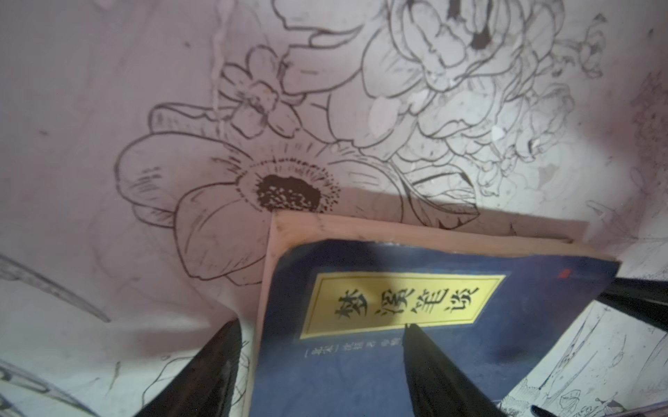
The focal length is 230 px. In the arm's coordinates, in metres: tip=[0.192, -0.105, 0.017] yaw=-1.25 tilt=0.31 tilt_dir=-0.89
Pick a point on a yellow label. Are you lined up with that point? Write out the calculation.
Yellow label: pixel (358, 301)
Spot straight below the gripper: (318, 339)
Gap right in the picture ~ 0.014 m
Gap up in the picture ~ 0.016 m
Picture right, in the arm's axes = (cos(yaw), sin(yaw)) = (cos(-1.25), sin(-1.25)) = (0.315, -0.949)
Picture up, in the arm's axes = (-sin(yaw), cos(yaw)) = (0.949, 0.315)
Move = gap right * picture right + gap up * picture up = 0.014 * (0.315, -0.949) + 0.016 * (0.949, 0.315) = (0.020, -0.008) m
Target = tip + move = (0.192, -0.105) + (0.020, -0.008) = (0.212, -0.113) m
Length of the move = sqrt(0.020**2 + (-0.008)**2) = 0.022 m
Lined up (within 0.02 m)? 0.022 >= 0.02, so no
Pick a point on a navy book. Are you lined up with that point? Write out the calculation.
Navy book: pixel (358, 278)
Spot straight below the gripper: (318, 339)
Gap right in the picture ~ 0.012 m
Gap up in the picture ~ 0.028 m
Picture right, in the arm's axes = (cos(yaw), sin(yaw)) = (cos(-1.25), sin(-1.25)) = (0.315, -0.949)
Picture up, in the arm's axes = (-sin(yaw), cos(yaw)) = (0.949, 0.315)
Move = gap right * picture right + gap up * picture up = 0.012 * (0.315, -0.949) + 0.028 * (0.949, 0.315) = (0.030, -0.003) m
Target = tip + move = (0.192, -0.105) + (0.030, -0.003) = (0.222, -0.108) m
Length of the move = sqrt(0.030**2 + (-0.003)**2) = 0.030 m
Lined up (within 0.02 m)? 0.030 >= 0.02, so no
